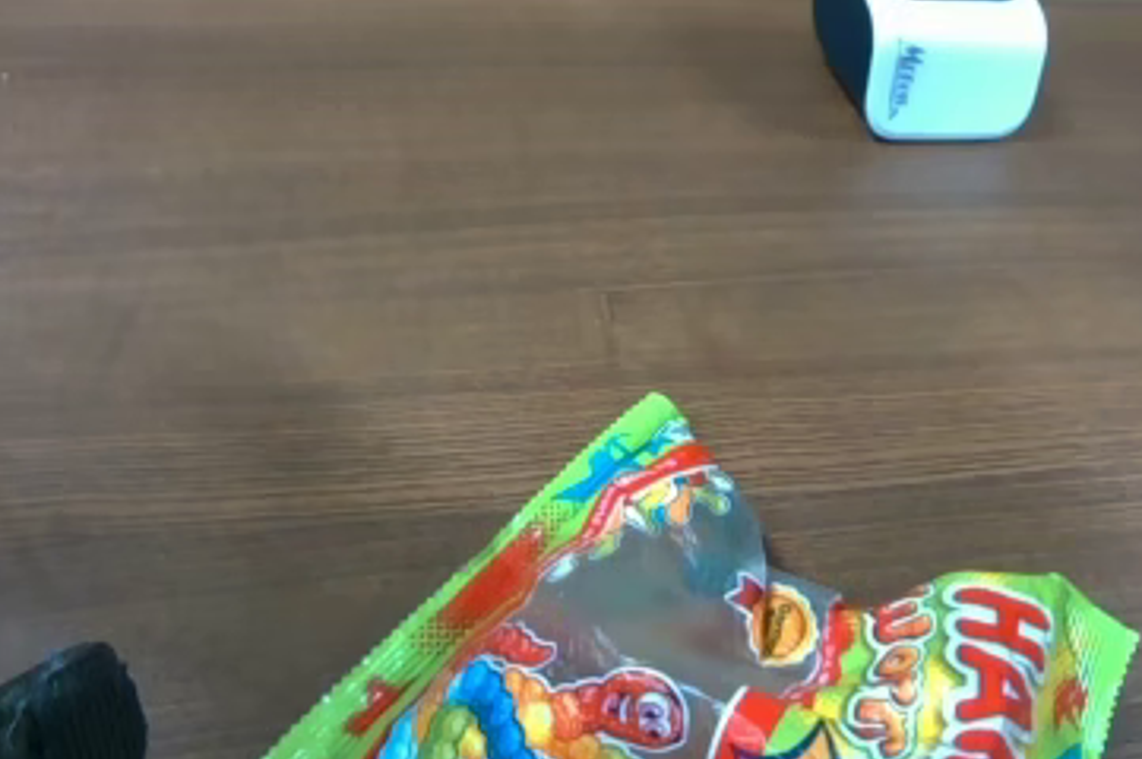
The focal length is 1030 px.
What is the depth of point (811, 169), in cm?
46.8
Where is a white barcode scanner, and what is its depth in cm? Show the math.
Position in the image: (928, 14)
Edge pixels: (814, 9), (1042, 9)
Span in the image = 1042 - 814 = 228 px
Real span ~ 11.3 cm
Distance from the camera = focal length * real span / span in the image = 1030 * 11.3 / 228 = 51.0 cm
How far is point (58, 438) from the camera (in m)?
0.304
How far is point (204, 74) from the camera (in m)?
0.478
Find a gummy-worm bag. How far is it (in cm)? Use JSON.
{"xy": [640, 725], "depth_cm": 20.0}
